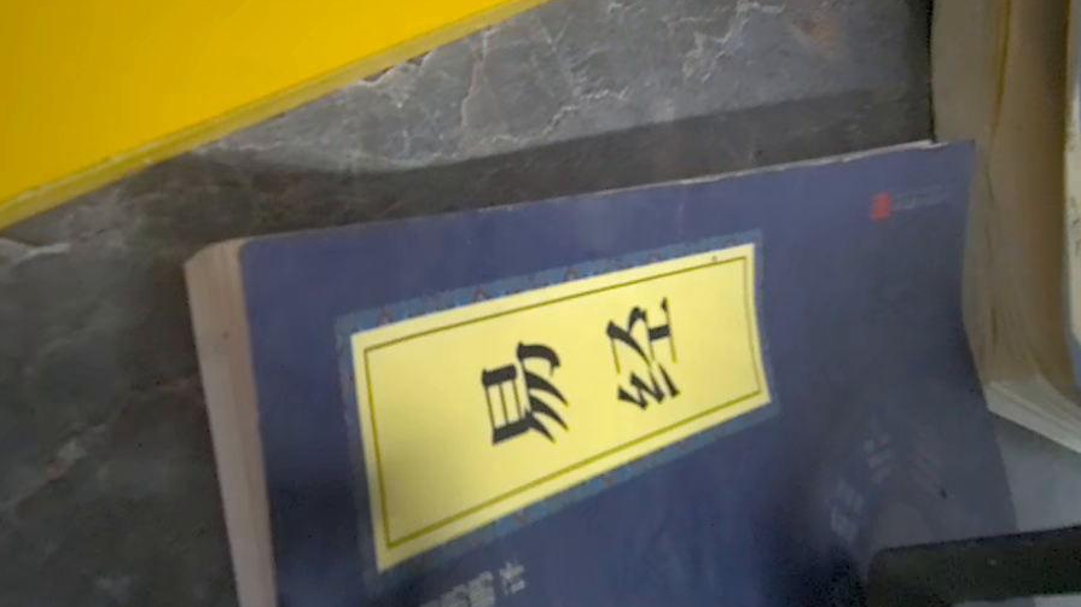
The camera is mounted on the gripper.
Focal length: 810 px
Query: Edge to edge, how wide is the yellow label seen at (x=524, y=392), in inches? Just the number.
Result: 1.2
